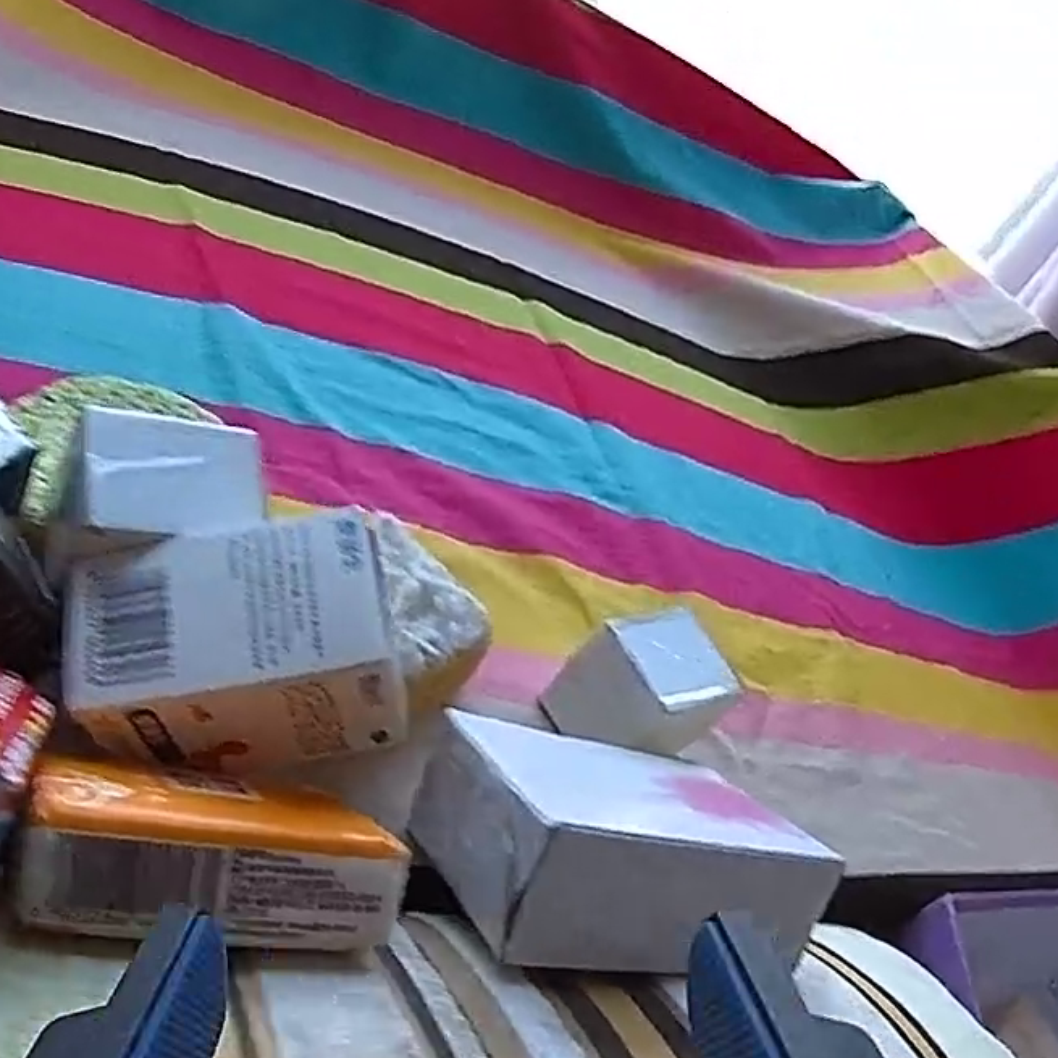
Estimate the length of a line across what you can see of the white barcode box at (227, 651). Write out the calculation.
Actual span ≈ 6.8 cm
Edge pixels: (65, 680), (390, 624)
Span in the image = √((390 - 65)² + (680 - 624)²) = 330 px
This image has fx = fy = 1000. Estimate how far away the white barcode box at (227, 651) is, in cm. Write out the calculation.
Depth = focal length × actual span / span in the image = 1000 × 6.8 / 330 = 20.6 cm
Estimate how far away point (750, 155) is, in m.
0.70
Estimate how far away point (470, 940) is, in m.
0.22
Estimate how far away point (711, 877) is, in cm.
21.1
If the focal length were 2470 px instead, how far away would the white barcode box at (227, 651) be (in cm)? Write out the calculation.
Depth = focal length × actual span / span in the image = 2470 × 6.8 / 330 = 50.9 cm
